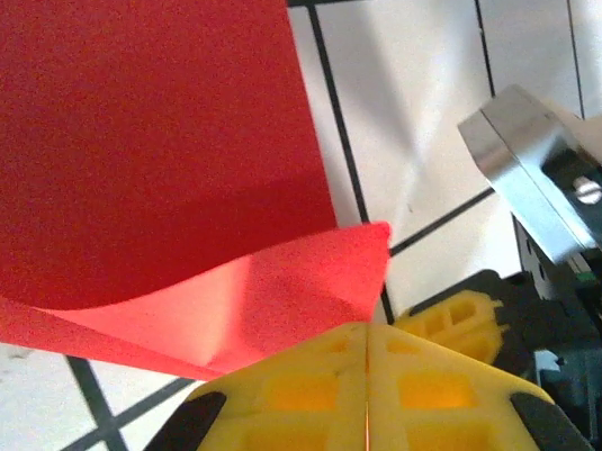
If you want to line up with the red sheet @ 159,144, is it a left or a right move? Return JSON.
=> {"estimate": "left"}
How far in front of the end effector tip, along its axis, is the red sheet @ 159,144 in metres? Return JSON.
=> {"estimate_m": 0.045}
How far above or below the gripper's pointing line does the red sheet @ 159,144 sit in the in-hand camera in metres? Return JSON. Positive means down.
=> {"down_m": -0.028}
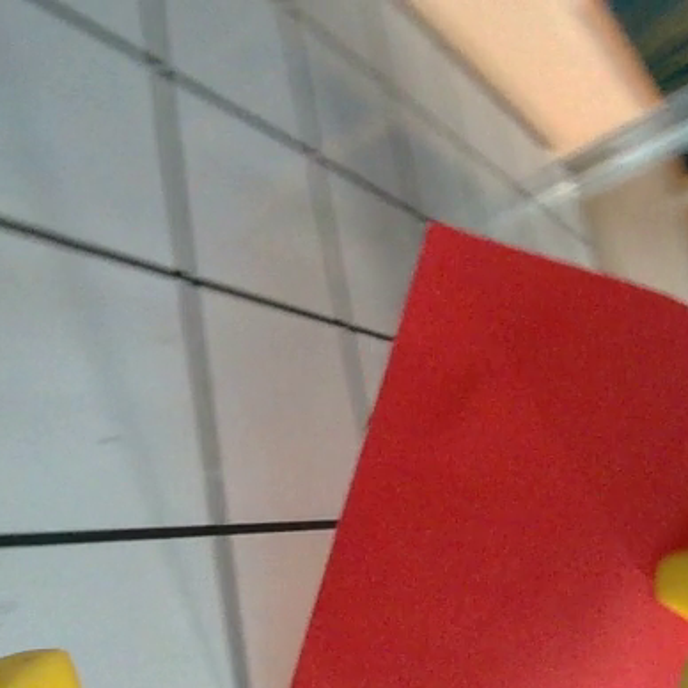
If you want to line up with the red paper sheet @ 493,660, is it a left or a right move? Return JSON.
=> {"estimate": "right"}
How far in front of the end effector tip, along its axis, is the red paper sheet in metres? Return JSON.
=> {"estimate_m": 0.103}
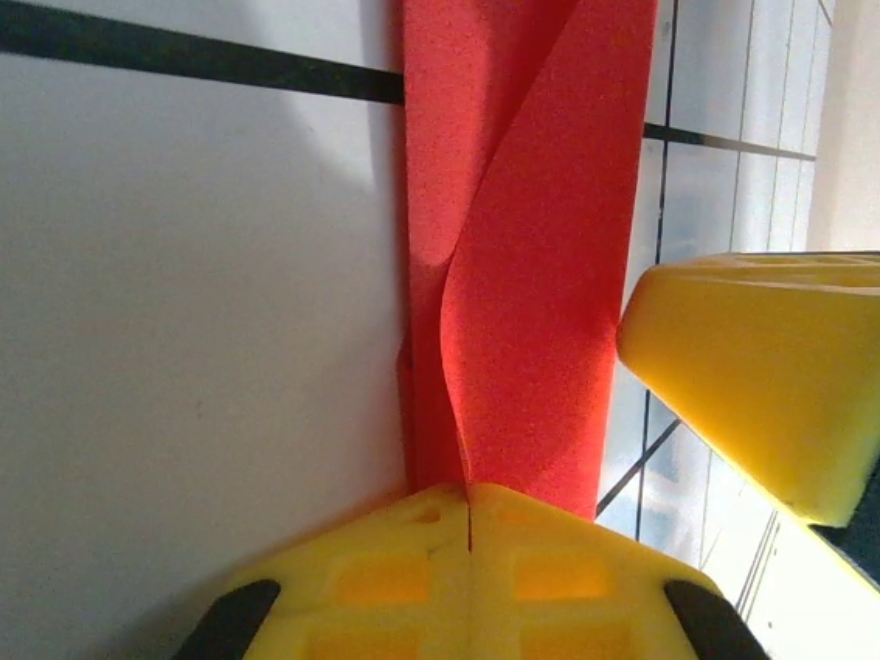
If you want to line up with the red paper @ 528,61, is it a left or a right move? Return JSON.
=> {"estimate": "right"}
How far in front of the end effector tip, along its axis, is the red paper in metres? Return JSON.
=> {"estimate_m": 0.035}
